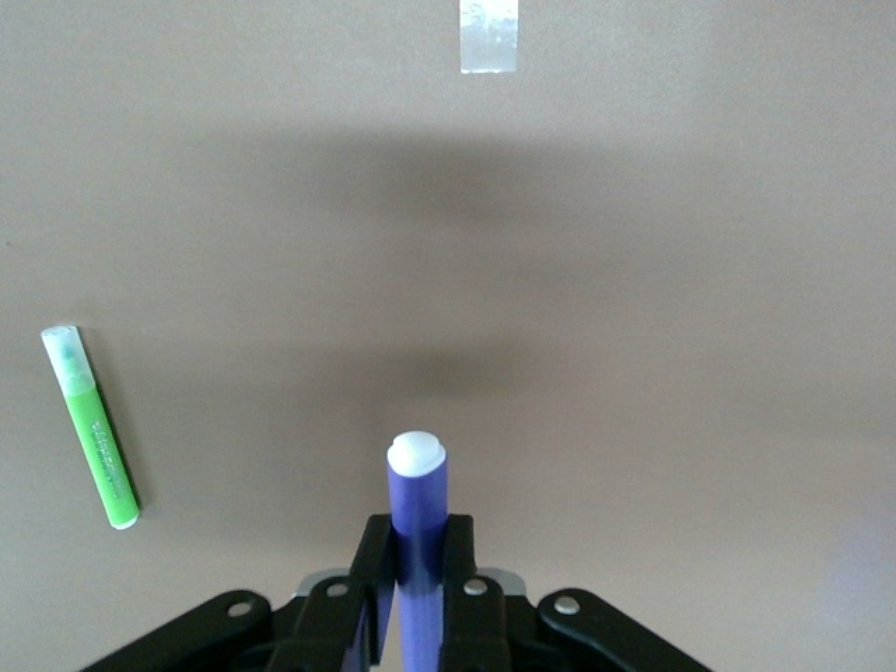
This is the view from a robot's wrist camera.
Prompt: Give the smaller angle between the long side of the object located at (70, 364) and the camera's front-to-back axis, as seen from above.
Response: 6°.

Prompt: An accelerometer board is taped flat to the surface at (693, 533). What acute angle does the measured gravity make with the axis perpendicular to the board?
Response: 0°.

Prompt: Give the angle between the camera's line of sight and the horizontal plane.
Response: 65°.

